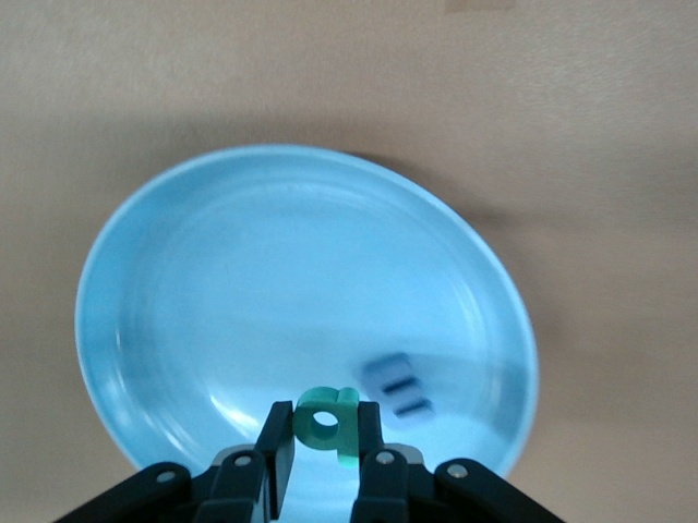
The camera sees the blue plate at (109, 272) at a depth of 17.7 cm.
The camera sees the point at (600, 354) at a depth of 18.3 cm.
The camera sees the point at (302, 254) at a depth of 18.1 cm.
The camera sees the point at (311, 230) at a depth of 17.6 cm.
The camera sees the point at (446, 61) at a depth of 15.3 cm.
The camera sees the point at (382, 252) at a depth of 17.5 cm.
